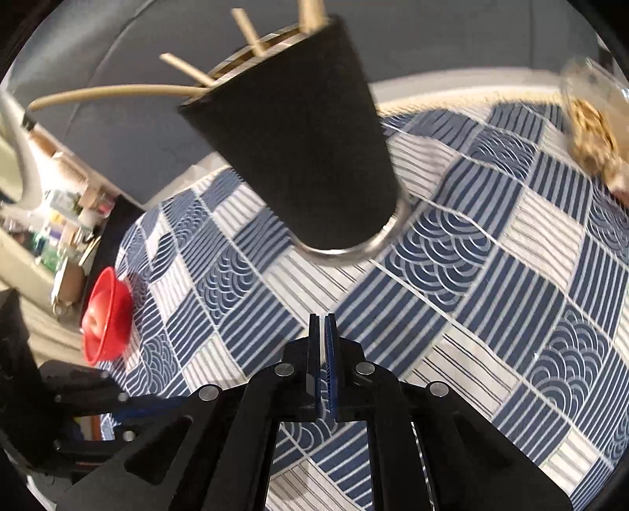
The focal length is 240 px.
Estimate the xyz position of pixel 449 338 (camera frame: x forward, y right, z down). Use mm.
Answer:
(140, 93, 53)

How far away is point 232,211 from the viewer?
0.296m

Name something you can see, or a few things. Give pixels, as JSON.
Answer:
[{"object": "red bowl", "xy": [106, 315]}]

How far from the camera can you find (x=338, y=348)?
3.68 inches

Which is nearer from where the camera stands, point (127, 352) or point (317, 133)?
point (317, 133)

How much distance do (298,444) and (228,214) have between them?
0.888ft

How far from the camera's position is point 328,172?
0.124 meters

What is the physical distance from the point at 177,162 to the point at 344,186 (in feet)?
1.433

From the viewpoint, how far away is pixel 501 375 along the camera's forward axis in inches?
4.40

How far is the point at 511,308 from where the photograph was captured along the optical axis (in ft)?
0.414

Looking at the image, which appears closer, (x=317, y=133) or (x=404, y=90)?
(x=317, y=133)

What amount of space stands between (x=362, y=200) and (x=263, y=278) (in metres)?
0.123

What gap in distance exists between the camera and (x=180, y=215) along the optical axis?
14.20 inches

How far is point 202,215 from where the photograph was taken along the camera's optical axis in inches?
12.78

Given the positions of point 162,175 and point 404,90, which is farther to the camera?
point 162,175

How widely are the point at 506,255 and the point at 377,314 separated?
113mm

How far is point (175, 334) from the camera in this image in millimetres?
250

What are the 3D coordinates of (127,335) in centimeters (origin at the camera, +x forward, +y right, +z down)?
(28.9, -29.8, 11.8)
